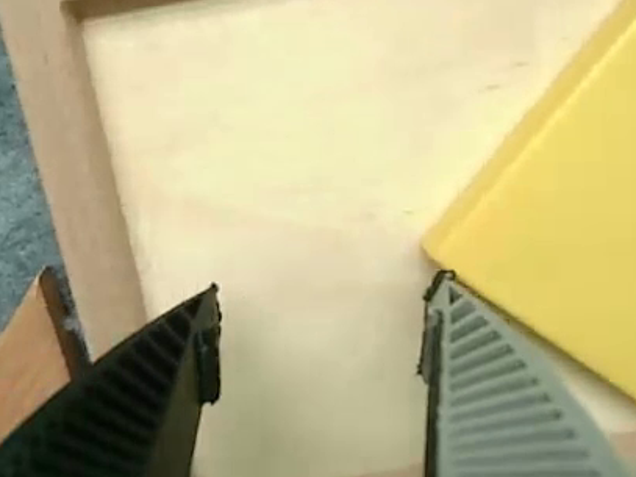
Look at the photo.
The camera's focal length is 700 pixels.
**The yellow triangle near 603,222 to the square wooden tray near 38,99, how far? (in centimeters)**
approx. 9.7 cm

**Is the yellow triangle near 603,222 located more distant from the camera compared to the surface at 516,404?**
yes

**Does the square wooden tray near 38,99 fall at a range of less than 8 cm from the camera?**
no

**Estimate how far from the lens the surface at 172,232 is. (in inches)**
approx. 5.0 in

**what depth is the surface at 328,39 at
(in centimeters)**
approx. 11.8 cm

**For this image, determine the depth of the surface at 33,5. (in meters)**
approx. 0.106 m

